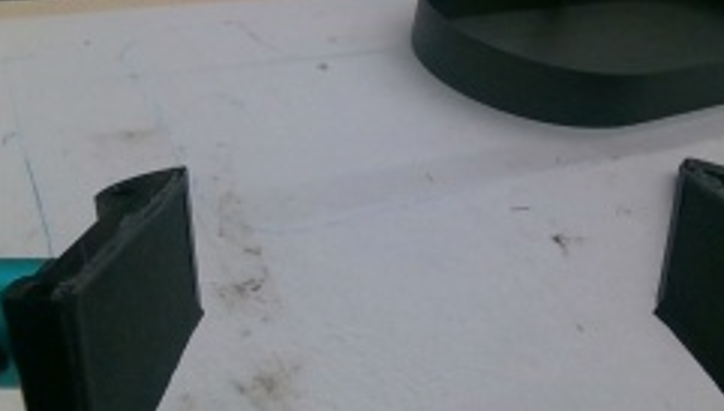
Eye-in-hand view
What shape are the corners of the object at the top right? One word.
Rounded
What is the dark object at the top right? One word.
Tray
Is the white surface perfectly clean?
No, it has dark smudges and marks on it.
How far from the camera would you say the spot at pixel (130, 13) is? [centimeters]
36.1cm
